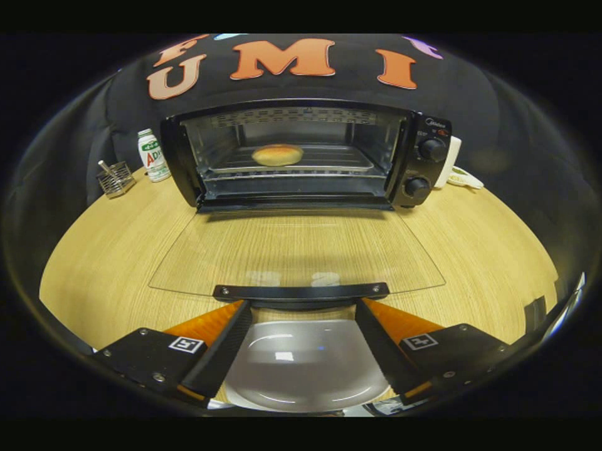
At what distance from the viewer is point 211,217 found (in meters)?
0.324

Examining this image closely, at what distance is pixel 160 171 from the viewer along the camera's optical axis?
0.502 meters

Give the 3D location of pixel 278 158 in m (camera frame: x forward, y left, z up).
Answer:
(0.284, 0.032, 0.113)

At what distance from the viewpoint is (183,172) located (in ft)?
0.832

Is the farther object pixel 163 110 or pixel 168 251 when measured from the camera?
pixel 163 110

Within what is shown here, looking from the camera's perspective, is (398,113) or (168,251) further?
(168,251)

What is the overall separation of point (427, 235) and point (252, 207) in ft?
0.915

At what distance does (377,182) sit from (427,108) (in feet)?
2.625

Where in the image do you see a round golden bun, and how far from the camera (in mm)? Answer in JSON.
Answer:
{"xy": [277, 155], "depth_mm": 282}

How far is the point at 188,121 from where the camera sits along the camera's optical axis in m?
0.201

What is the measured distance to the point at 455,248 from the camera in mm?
256

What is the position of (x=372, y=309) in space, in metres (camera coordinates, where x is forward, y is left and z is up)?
(0.127, -0.051, -0.068)

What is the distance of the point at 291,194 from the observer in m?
0.304

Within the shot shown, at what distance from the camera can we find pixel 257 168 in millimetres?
290

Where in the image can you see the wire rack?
[335, 164]

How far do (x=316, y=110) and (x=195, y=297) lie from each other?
298 millimetres

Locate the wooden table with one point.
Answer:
(103, 250)

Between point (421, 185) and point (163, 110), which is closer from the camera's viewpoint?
point (421, 185)

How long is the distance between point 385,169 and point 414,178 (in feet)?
0.151

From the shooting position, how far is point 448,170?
0.357 metres
